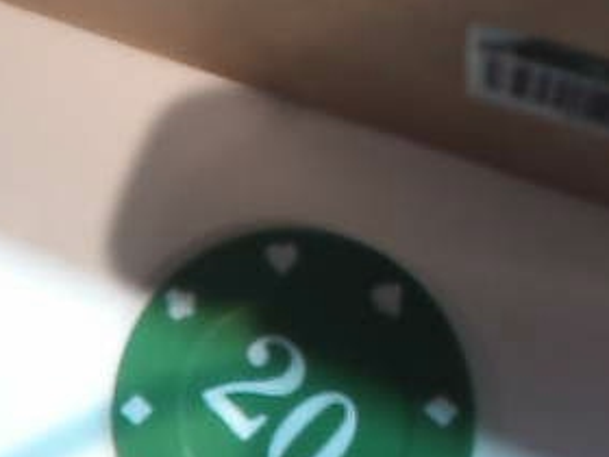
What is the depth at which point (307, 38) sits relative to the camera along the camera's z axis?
86 millimetres

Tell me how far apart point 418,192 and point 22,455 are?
2.09 inches

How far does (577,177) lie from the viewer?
9.9 centimetres

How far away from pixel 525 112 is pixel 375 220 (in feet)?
0.094

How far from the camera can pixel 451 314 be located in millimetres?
106

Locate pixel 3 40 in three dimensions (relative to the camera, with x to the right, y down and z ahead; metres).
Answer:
(-0.037, -0.023, 0.118)

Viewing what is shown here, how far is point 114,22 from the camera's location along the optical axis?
107mm

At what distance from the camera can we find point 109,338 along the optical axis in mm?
111

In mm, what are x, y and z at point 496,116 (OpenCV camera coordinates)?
(17, -10, 87)

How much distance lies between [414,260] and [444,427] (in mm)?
17

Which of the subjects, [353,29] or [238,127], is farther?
[238,127]

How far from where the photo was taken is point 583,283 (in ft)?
0.344

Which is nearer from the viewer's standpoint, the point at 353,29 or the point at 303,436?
the point at 353,29

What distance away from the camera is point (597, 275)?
0.105 m

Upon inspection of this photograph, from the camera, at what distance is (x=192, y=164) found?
0.369 ft

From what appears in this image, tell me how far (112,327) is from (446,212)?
39 millimetres

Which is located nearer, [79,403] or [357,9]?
[357,9]
